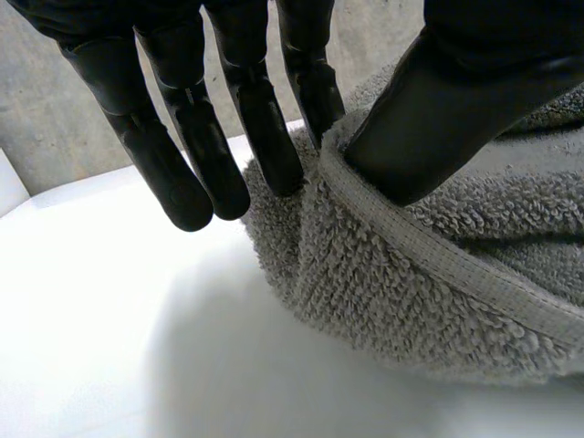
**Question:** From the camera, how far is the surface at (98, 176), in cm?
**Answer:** 59.3 centimeters

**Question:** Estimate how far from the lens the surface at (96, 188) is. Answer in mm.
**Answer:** 510 millimeters

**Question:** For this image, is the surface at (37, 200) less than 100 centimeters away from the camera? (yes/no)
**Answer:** yes

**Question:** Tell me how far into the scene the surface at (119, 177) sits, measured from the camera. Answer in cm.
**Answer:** 53.6 centimeters

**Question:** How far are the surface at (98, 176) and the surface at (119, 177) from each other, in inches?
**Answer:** 3.4 inches

